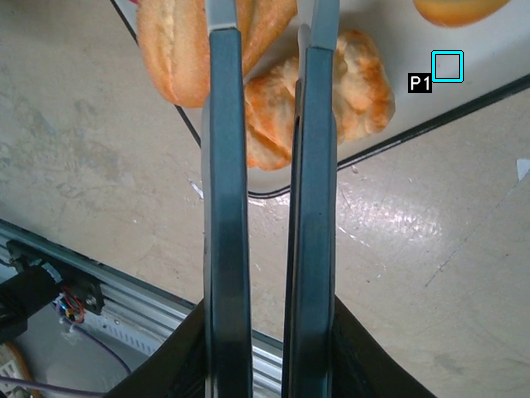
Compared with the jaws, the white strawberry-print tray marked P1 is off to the right.
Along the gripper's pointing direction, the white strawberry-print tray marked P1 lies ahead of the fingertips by 12.8 centimetres.
